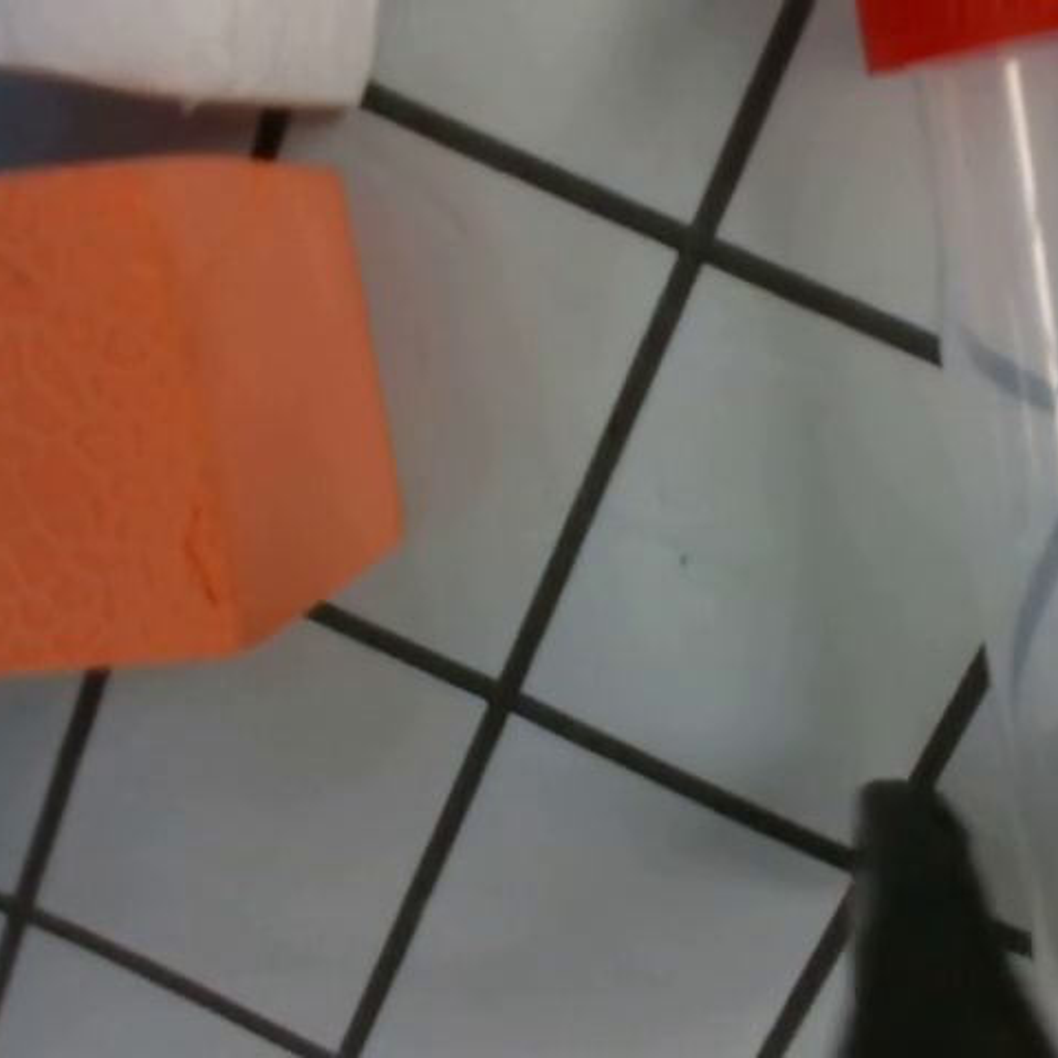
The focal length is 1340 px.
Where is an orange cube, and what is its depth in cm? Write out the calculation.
Pixel: (137, 419)
Opposite edges: (135, 159), (176, 659)
Apparent span = √((176 - 135)² + (659 - 159)²) = 502 px
Physical span ≈ 3.7 cm
Depth = focal length × physical span / apparent span = 1340 × 3.7 / 502 = 9.9 cm
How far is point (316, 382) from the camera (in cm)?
12.1
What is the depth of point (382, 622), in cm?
14.8
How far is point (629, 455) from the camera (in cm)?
13.9
